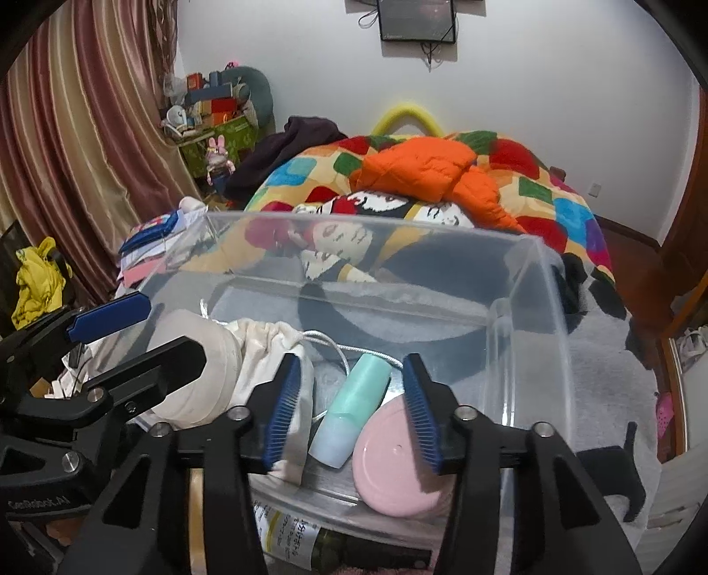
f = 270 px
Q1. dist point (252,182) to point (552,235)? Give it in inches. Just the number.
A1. 33.6

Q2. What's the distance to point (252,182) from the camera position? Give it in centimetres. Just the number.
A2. 80.3

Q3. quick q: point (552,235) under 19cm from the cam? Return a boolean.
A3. False

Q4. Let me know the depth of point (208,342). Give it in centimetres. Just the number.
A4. 13.3

